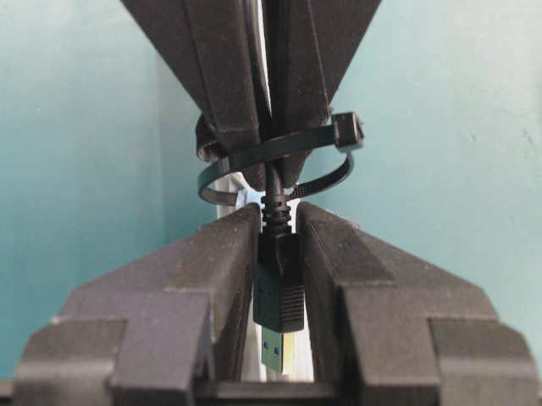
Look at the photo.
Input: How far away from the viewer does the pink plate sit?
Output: Not visible.
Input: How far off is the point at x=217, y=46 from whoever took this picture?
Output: 0.100 m.
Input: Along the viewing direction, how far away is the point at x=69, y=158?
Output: 0.218 m.
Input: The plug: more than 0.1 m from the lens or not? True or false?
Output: True.
